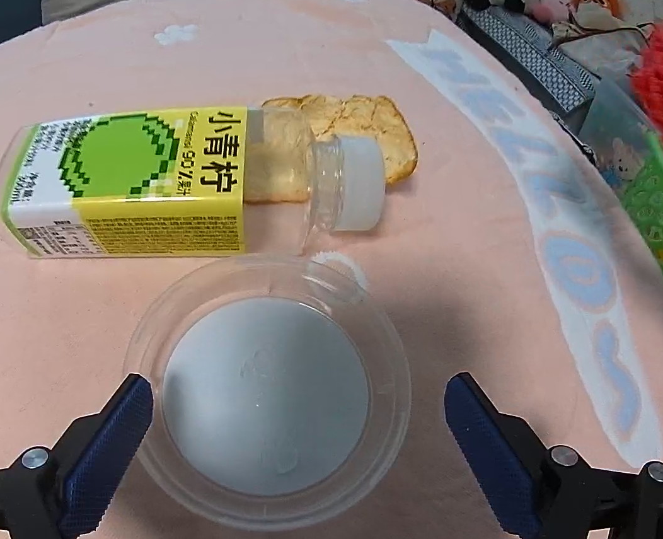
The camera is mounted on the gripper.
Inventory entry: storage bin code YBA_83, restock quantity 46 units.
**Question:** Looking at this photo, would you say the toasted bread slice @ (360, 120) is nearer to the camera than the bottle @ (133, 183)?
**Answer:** no

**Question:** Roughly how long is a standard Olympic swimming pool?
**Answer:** An Olympic swimming pool is 50 metres long.

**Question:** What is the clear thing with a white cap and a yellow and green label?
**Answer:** A plastic drink bottle.

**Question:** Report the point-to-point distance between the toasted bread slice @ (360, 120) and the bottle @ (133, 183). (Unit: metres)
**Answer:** around 0.104 m

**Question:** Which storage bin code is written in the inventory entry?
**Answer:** YBA_83

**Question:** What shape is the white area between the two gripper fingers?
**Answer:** It is round, like a circle.

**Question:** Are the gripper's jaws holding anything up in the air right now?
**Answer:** No, nothing is lifted.

